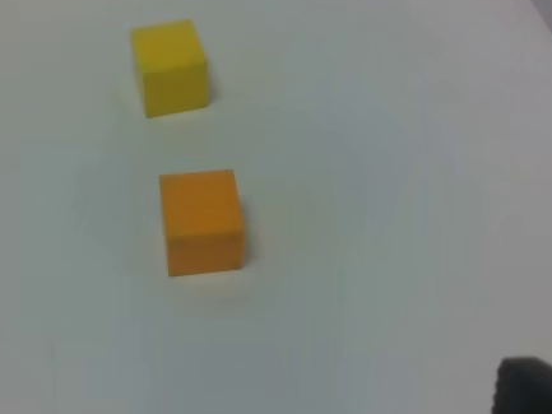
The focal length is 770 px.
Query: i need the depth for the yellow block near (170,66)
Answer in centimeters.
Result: Somewhere near 46.0cm.
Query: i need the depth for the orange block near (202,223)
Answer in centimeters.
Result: Somewhere near 39.1cm.
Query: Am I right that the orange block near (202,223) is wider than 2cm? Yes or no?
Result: Yes.
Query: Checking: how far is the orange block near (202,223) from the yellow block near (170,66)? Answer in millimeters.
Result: About 117mm.
